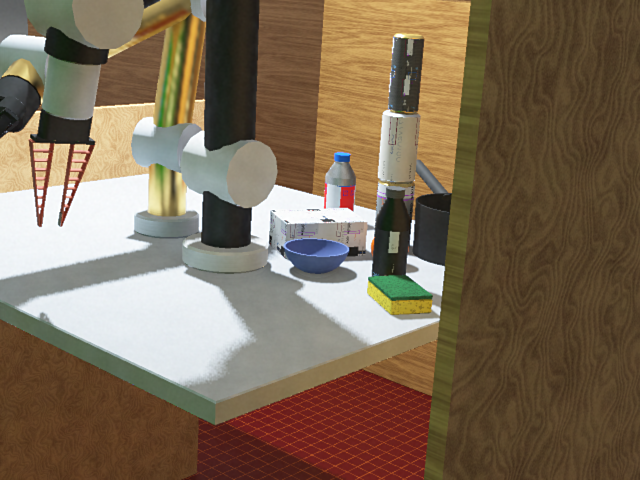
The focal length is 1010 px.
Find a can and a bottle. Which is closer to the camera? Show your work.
Can: at (406, 73), depth ~ 172.4 cm
Bottle: at (391, 235), depth ~ 155.9 cm
Depths: 155.9 < 172.4
Closer: bottle
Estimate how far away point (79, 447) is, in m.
2.339
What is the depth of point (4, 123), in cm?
139.2
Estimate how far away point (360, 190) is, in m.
3.299
